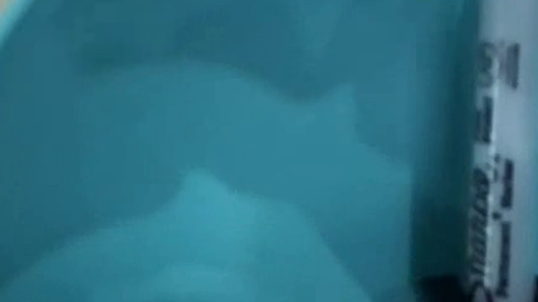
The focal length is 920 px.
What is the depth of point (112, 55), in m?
0.12
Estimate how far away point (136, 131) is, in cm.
14.0
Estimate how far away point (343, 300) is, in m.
0.17
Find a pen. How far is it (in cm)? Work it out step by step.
Pixel: (513, 22)
Endpoints: (471, 158), (535, 162)
Size in pixels = sqrt((535 - 471)**2 + (162 - 158)**2) = 64 px
Real size ~ 1.0 cm
Depth = focal length * real size / size in pixels = 920 * 1.0 / 64 = 14.4 cm
